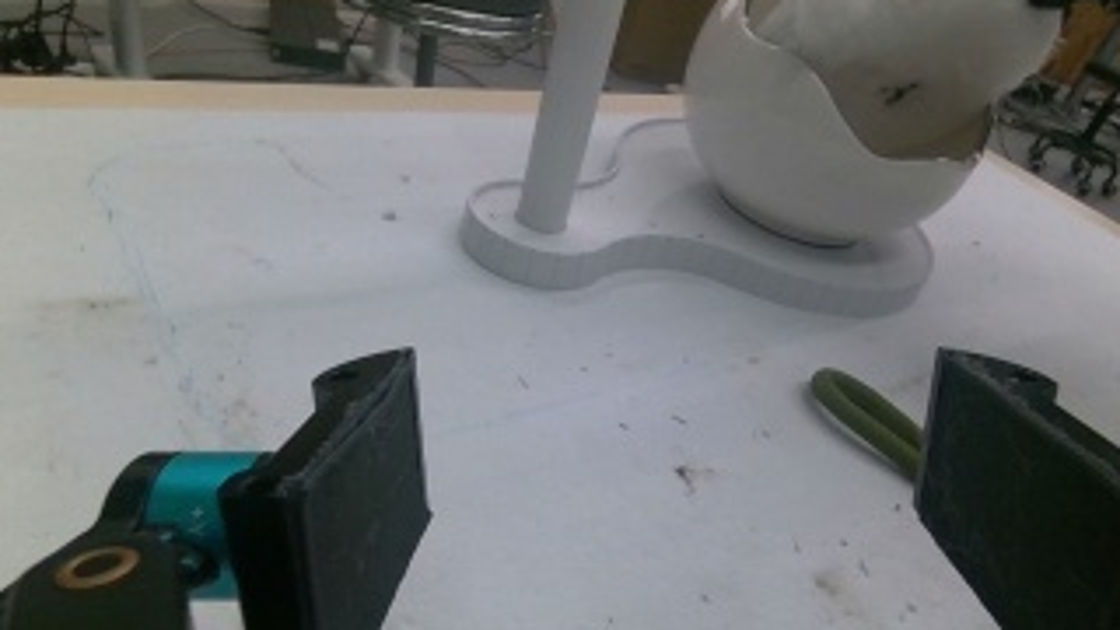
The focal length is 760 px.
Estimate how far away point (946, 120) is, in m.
0.34
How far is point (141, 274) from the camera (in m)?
0.23
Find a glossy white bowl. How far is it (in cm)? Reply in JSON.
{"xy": [799, 173], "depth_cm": 30.7}
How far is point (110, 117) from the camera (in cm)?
29.4
